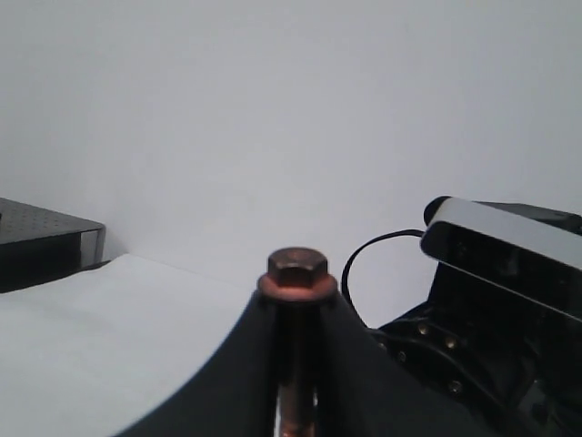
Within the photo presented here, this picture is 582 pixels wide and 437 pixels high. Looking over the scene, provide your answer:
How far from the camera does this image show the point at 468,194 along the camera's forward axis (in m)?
0.698

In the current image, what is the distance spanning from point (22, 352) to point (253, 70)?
53.3 centimetres

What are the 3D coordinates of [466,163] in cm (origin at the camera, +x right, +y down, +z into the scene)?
(27.0, -5.5, 69.7)

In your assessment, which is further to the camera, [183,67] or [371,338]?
[183,67]

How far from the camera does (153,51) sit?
0.825 meters

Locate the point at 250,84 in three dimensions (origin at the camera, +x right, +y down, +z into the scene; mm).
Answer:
(-71, -200, 781)

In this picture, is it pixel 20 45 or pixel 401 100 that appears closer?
pixel 401 100

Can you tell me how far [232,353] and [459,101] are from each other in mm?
692

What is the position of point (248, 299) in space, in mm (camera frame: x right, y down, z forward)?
(-74, 173, 777)

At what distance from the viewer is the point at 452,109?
0.699m

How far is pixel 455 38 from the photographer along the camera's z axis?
27.27 inches

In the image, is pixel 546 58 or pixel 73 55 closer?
pixel 546 58

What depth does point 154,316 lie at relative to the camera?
644mm

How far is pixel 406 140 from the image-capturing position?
719 mm

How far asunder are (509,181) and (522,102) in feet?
0.388

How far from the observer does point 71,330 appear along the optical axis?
0.568 m

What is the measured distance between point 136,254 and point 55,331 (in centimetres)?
31.9

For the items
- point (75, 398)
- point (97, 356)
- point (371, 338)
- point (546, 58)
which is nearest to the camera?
point (371, 338)

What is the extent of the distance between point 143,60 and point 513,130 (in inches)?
25.27

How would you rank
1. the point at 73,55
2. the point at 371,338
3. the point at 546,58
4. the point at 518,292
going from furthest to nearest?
the point at 73,55 > the point at 546,58 > the point at 518,292 > the point at 371,338

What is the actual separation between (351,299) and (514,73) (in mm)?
432

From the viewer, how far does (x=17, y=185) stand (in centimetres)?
93.4

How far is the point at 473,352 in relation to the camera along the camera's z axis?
0.624 ft
